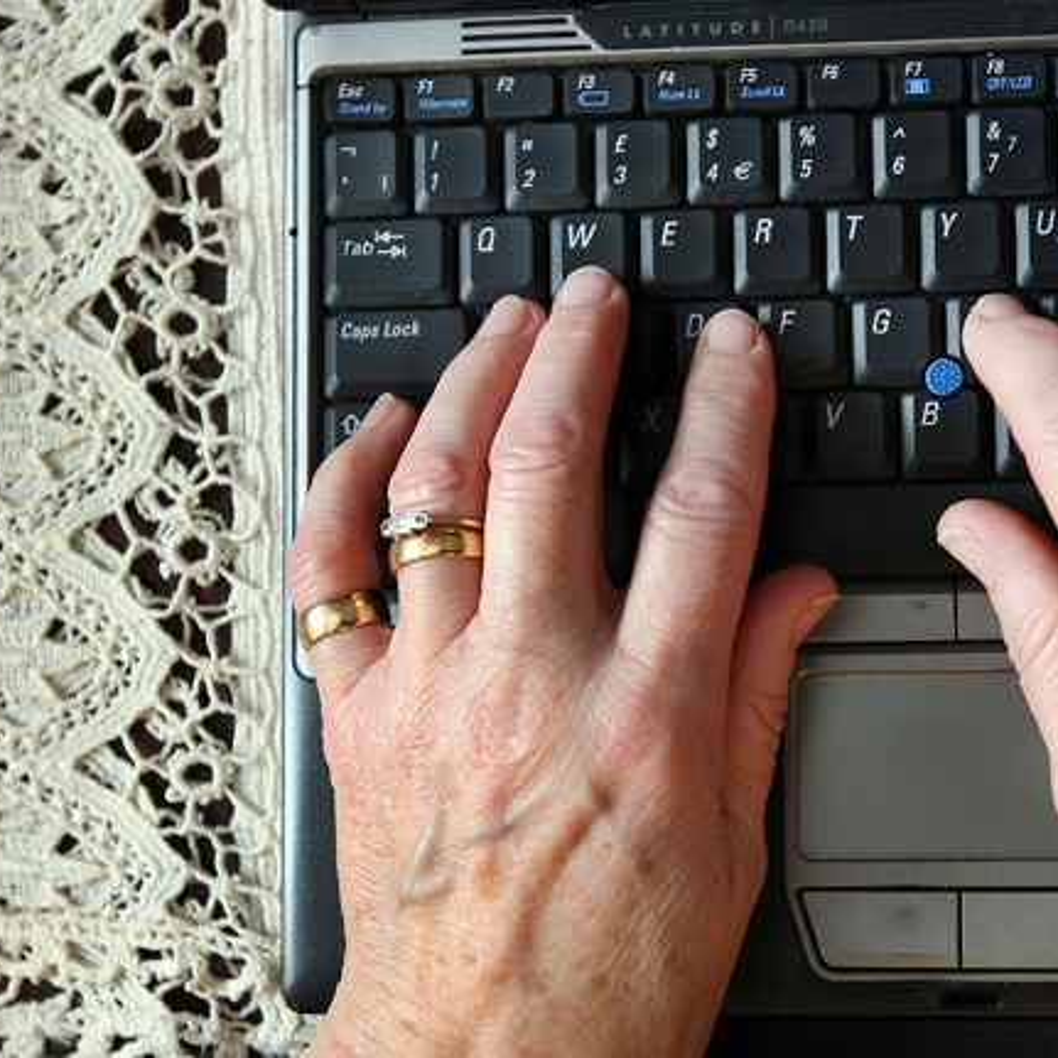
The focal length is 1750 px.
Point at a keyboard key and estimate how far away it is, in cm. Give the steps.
Position in the image: (386, 266)
Edges: (325, 266), (450, 263)
Span in pixels = √((450 − 325)² + (266 − 263)²) = 125 px
Physical span ≈ 2.6 cm
Depth = focal length × physical span / span in pixels = 1750 × 2.6 / 125 = 36.4 cm
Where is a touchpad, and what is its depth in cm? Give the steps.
Position in the image: (921, 769)
Edges: (794, 742), (1051, 799)
Span in pixels = √((1051 − 794)² + (799 − 742)²) = 263 px
Physical span ≈ 5.4 cm
Depth = focal length × physical span / span in pixels = 1750 × 5.4 / 263 = 35.9 cm
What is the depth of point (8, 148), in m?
0.408
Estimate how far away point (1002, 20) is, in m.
0.358
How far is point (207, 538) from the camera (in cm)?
40.1
